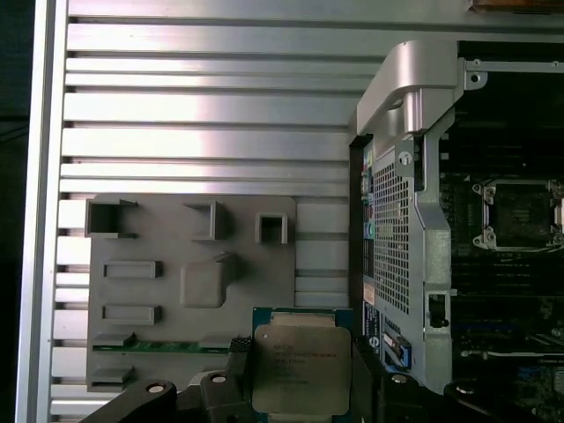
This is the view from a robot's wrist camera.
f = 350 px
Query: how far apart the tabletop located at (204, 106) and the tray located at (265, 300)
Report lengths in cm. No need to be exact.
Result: 22
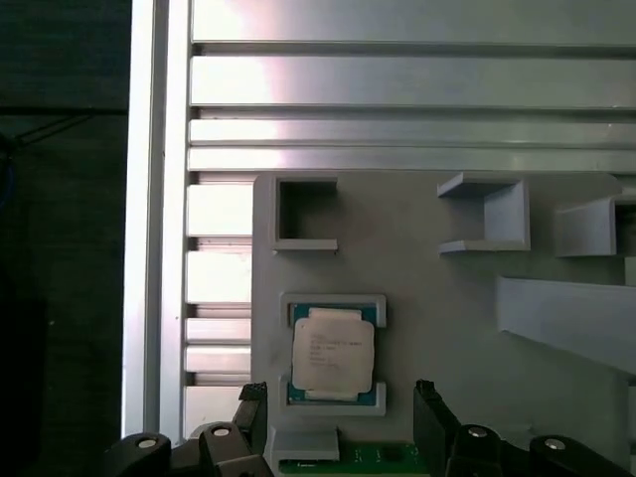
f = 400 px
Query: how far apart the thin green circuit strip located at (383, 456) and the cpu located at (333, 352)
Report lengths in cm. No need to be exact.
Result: 6
